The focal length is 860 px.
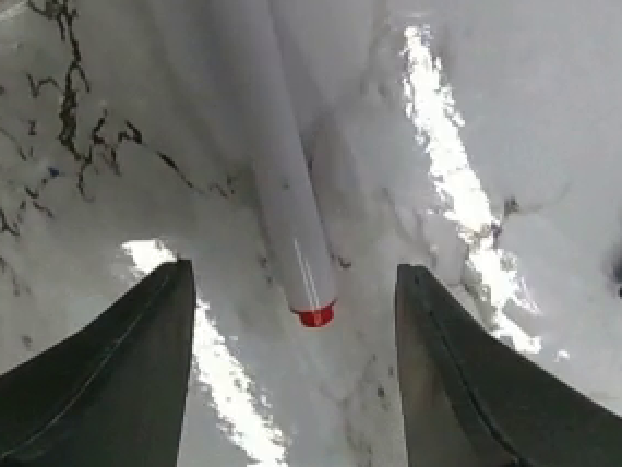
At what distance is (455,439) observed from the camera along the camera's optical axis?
0.077 meters

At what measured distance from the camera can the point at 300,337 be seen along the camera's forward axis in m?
0.177

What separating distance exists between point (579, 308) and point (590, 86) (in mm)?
50

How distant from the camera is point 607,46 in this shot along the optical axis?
0.516 feet

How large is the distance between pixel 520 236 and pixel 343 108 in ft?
0.154

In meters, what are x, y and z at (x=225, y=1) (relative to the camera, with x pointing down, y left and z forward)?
(-0.040, 0.014, 0.144)

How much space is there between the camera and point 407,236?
17.0 cm

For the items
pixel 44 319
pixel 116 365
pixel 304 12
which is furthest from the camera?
pixel 44 319

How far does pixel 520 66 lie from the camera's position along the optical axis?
157mm

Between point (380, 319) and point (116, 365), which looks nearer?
point (116, 365)

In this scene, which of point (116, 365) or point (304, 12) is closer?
point (116, 365)

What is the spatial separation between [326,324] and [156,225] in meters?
0.041

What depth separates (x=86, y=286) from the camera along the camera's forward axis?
16.6 cm

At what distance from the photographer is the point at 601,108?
16.3cm

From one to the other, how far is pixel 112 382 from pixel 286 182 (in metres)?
0.072

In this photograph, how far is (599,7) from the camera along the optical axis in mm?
153

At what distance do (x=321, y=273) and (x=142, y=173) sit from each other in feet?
0.132

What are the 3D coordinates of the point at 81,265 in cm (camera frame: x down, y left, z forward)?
(0.6, 4.3, 16.4)

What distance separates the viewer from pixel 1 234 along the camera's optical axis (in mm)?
159

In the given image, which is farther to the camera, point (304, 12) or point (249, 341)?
point (249, 341)

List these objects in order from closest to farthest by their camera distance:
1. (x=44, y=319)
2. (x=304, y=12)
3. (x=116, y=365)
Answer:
1. (x=116, y=365)
2. (x=304, y=12)
3. (x=44, y=319)

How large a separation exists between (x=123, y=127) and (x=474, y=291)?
0.257 feet

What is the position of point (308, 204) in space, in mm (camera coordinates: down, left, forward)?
(-6, 0, 163)
